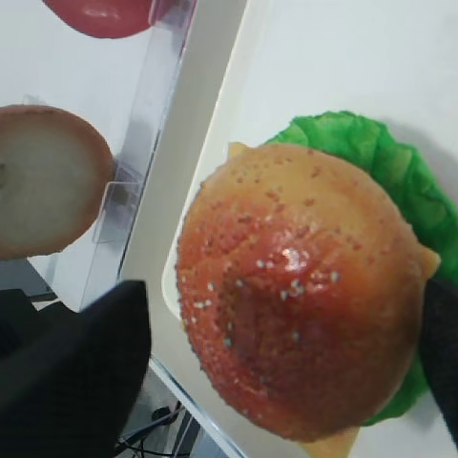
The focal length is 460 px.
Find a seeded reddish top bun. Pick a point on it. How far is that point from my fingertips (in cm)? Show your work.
Where the fingertips would meet: at (284, 309), depth ≈ 12.2 cm
Seeded reddish top bun: at (303, 267), depth ≈ 12.3 cm
Ahead = object depth - fingertip depth = 12.3 - 12.2 = 0.1 cm
Right of the fingertips ≈ 0.5 cm
Down from the fingertips ≈ -1.1 cm
Total distance = sqrt(ahead^2 + right^2 + down^2) = sqrt(0.1^2 + 0.5^2 + (-1.1)^2) = 1.2 cm
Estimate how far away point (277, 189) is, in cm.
13.2
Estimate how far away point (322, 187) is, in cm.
13.0
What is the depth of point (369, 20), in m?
0.201
